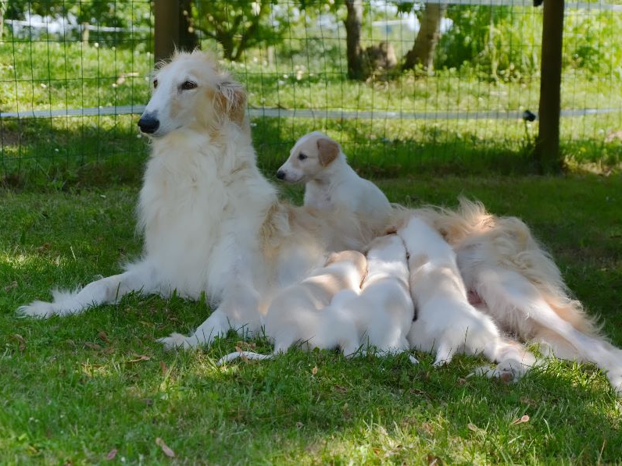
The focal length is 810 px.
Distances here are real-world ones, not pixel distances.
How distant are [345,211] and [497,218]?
1021 mm

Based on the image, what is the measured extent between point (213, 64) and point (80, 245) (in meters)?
1.66

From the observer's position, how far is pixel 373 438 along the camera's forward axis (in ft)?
9.94

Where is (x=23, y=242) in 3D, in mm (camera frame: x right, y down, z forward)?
(-1938, 63, 5460)

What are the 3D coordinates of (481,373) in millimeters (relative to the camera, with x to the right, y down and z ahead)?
(799, 658, 3767)

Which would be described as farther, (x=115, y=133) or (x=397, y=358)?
(x=115, y=133)

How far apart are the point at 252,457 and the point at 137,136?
6.16 meters

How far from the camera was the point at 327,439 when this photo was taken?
3.00 m

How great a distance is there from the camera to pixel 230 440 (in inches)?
115

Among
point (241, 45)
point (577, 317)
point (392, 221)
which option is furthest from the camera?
point (241, 45)

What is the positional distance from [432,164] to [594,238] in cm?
257

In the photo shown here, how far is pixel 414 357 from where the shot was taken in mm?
3833

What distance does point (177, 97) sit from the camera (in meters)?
4.55

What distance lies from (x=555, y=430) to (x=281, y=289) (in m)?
1.82

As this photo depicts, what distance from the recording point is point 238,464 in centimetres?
274

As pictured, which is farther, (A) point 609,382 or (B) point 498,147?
(B) point 498,147

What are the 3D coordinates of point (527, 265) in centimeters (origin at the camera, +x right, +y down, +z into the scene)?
(126, 19, 470)

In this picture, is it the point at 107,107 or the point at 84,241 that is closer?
the point at 84,241

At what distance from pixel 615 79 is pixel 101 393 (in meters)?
12.1

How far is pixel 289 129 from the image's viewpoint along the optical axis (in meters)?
9.21

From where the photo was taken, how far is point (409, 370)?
3.70 meters

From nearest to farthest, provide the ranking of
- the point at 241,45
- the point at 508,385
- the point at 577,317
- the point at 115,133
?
the point at 508,385 → the point at 577,317 → the point at 115,133 → the point at 241,45

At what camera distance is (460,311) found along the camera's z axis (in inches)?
159
